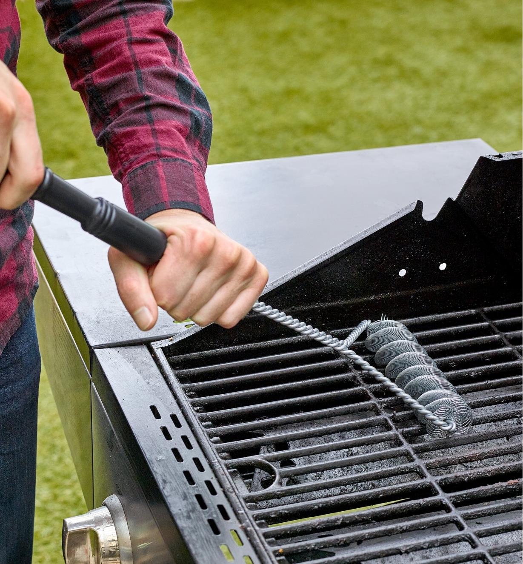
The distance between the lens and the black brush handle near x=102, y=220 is 72 centimetres.
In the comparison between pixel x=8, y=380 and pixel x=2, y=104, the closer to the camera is pixel x=2, y=104.
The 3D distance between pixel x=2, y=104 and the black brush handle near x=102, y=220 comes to 10 centimetres.
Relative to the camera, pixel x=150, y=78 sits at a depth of 88 centimetres.
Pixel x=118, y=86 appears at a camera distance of 89 centimetres.
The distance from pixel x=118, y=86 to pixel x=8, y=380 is 28 centimetres.
